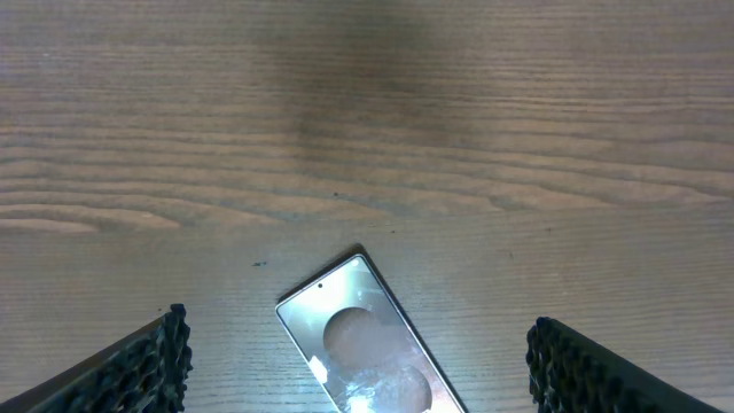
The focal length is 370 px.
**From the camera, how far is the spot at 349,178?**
I'd say 11.4 in.

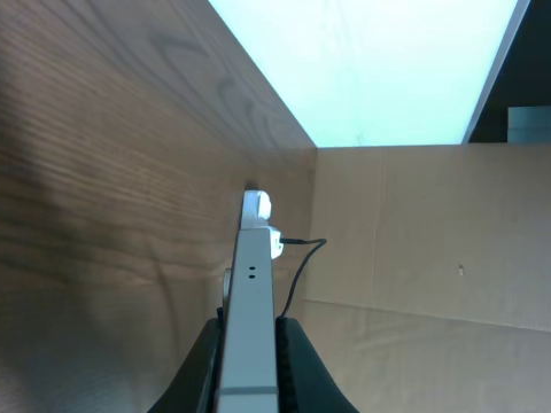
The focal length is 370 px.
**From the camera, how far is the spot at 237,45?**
I'd say 21.9 in.

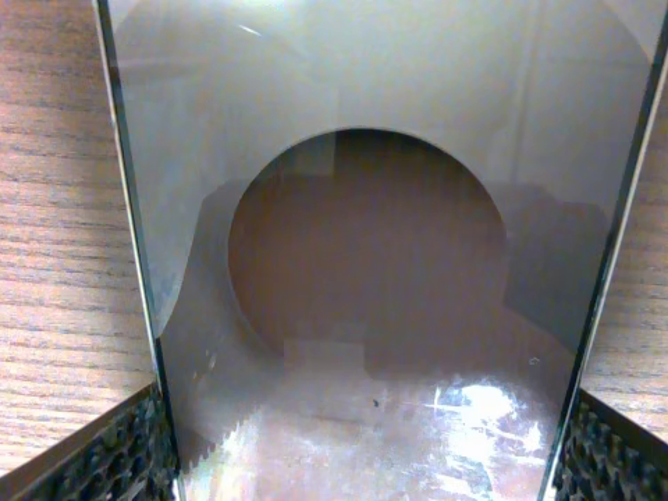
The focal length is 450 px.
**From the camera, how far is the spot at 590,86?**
I'd say 2.6 in.

